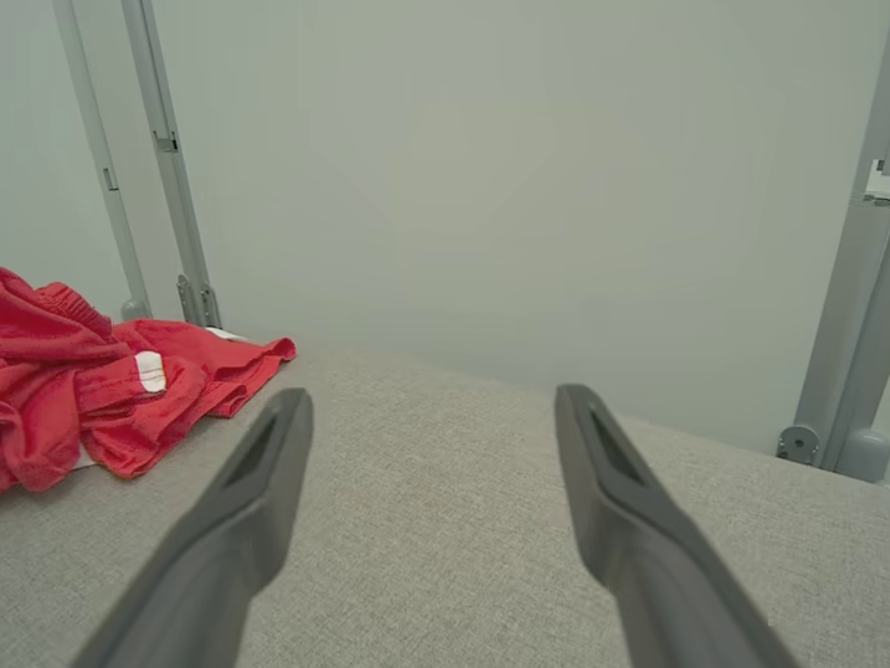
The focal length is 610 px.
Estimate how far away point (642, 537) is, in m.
0.078
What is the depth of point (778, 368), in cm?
61.3
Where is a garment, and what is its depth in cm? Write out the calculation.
Location: (25, 394)
Opposite edges: (14, 273), (74, 468)
Size in the image = sqrt((74 - 14)^2 + (468 - 273)^2) = 204 px
True size: about 13.0 cm
Depth = focal length * true size / size in the image = 610 * 13.0 / 204 = 38.9 cm
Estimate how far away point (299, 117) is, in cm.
86.2
